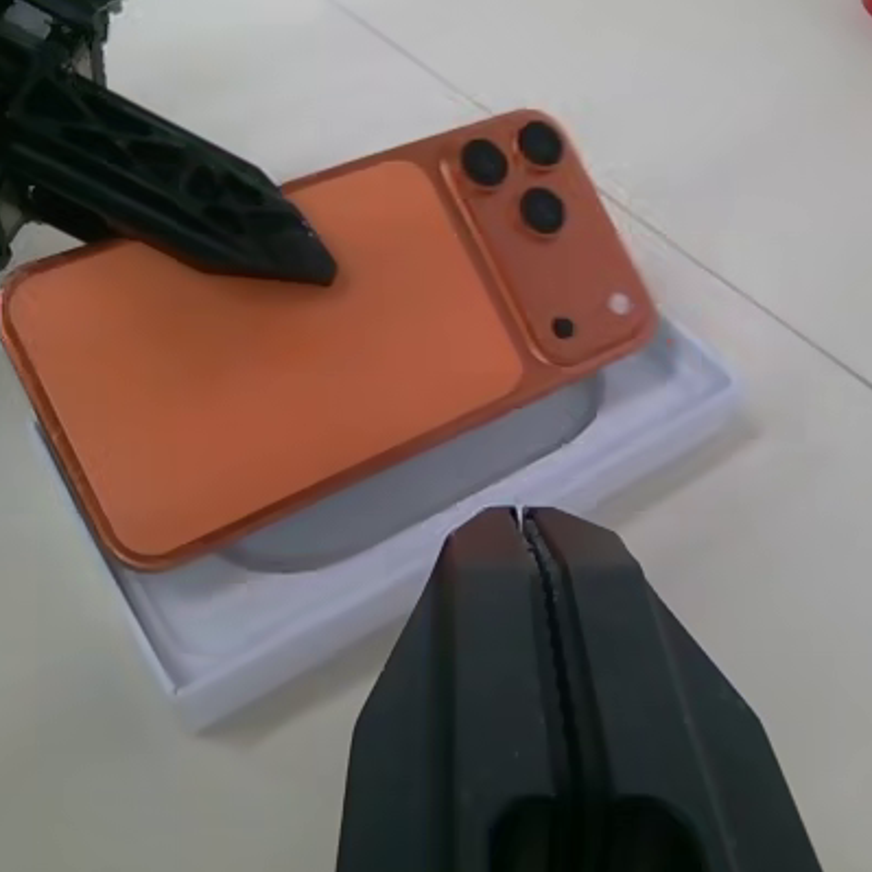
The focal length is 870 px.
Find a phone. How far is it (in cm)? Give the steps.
Location: (473, 221)
Edges: (48, 441), (593, 188)
Apparent size = √((593 − 48)² + (441 − 188)²) = 601 px
Physical size ≈ 15.4 cm
Distance from the camera = focal length × physical size ÷ apparent size = 870 × 15.4 ÷ 601 = 22.3 cm
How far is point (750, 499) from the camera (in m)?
0.229
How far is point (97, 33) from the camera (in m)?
0.189
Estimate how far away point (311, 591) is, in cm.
19.8
